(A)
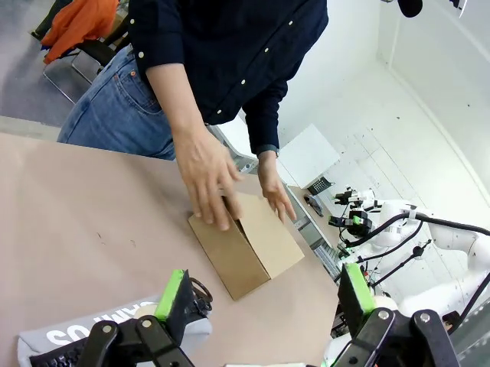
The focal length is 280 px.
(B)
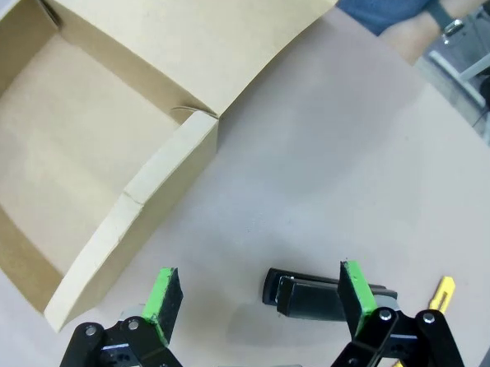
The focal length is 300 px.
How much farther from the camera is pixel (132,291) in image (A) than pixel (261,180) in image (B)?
5.0 cm
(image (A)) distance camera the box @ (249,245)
45.5 cm
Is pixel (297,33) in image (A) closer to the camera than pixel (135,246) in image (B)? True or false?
false
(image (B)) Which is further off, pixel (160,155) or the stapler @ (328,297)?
the stapler @ (328,297)
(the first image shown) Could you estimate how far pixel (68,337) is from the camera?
19.3 cm
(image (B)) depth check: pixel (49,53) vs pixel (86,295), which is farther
pixel (49,53)
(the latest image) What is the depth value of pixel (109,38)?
18.8 cm
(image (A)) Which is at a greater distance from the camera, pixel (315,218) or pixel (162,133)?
pixel (315,218)
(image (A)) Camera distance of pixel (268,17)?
49.1 cm
